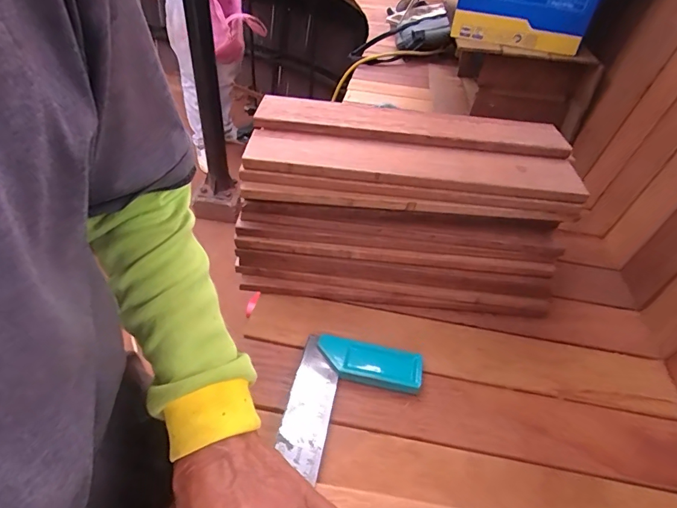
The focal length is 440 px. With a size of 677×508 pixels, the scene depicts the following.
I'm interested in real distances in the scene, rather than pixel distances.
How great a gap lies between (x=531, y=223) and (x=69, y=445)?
1.373 ft

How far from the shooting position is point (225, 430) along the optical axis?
289mm

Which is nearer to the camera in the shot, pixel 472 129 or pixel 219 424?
pixel 219 424

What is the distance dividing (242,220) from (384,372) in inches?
8.05

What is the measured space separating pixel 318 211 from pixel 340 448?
0.22 meters

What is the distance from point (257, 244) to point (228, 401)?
189 mm

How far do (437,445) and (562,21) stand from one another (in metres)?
0.66

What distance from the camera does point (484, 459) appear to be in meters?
0.36

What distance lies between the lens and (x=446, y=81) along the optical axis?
100.3 cm

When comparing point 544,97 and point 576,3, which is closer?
point 576,3

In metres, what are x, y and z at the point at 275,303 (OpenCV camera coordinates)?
(-0.067, 0.052, 0.467)

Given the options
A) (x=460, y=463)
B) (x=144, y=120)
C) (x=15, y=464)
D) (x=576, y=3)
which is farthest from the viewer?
(x=576, y=3)

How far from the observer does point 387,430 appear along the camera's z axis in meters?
0.38

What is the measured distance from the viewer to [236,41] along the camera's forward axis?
174.9cm

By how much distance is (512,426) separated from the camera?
388 mm

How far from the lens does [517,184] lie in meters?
0.42

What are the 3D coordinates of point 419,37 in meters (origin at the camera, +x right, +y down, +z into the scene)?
(0.192, -0.513, 1.020)

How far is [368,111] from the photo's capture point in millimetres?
487

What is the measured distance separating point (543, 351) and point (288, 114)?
1.195ft

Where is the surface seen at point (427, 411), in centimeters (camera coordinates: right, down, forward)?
(7.8, 13.9, 39.2)

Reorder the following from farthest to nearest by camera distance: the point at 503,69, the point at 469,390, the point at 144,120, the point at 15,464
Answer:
the point at 503,69 > the point at 469,390 > the point at 144,120 > the point at 15,464

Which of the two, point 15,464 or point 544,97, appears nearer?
point 15,464

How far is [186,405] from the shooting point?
0.942ft
